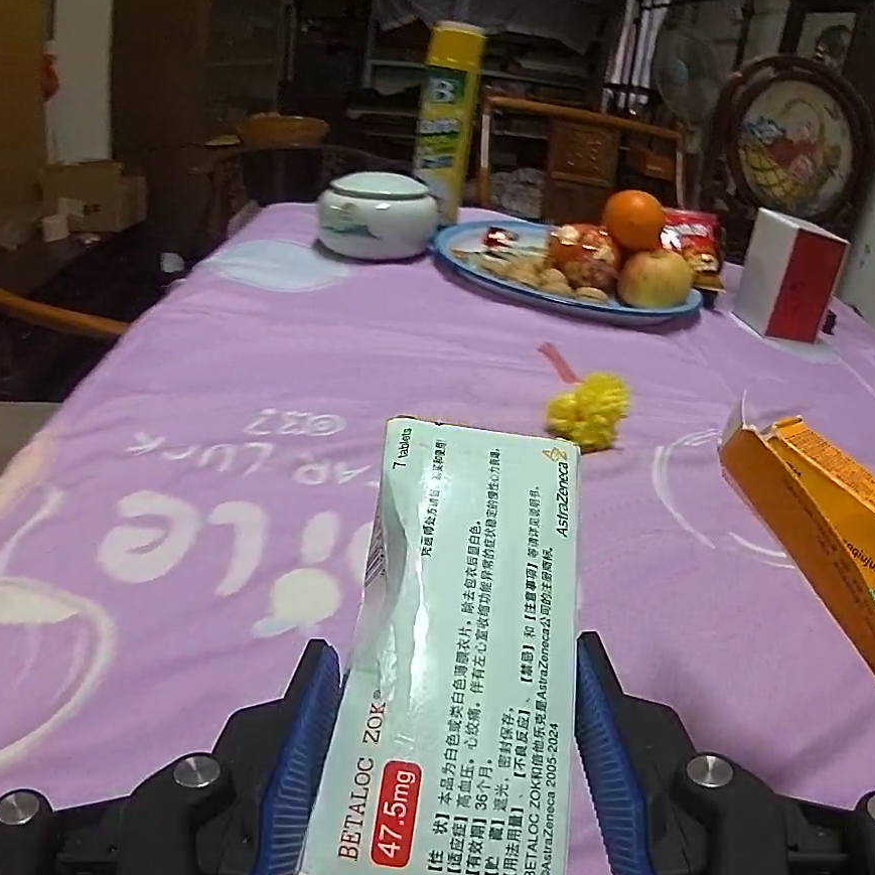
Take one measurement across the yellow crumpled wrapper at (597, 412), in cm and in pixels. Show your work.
Real size ≈ 4.7 cm
Opposite edges: (555, 396), (621, 422)
Apparent size = sqrt((621 - 555)^2 + (422 - 396)^2) = 71 px
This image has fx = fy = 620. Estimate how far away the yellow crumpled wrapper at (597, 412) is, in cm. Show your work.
Distance from the camera = focal length * real size / apparent size = 620 * 4.7 / 71 = 41.0 cm
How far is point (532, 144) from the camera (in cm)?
396.4
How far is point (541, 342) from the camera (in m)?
0.53
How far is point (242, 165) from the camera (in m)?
1.92
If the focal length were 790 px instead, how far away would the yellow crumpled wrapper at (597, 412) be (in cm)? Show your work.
Distance from the camera = focal length * real size / apparent size = 790 * 4.7 / 71 = 52.3 cm
